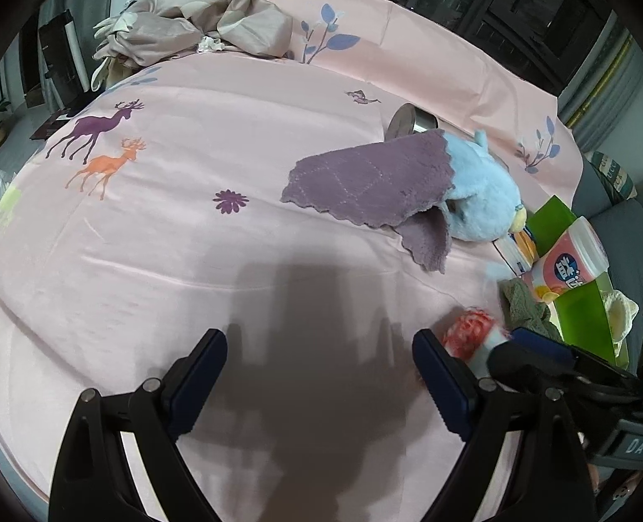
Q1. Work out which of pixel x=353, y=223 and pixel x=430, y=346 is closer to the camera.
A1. pixel x=430, y=346

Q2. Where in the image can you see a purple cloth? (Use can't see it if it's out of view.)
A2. x=372, y=182

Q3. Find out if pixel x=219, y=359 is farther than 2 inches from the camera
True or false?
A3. true

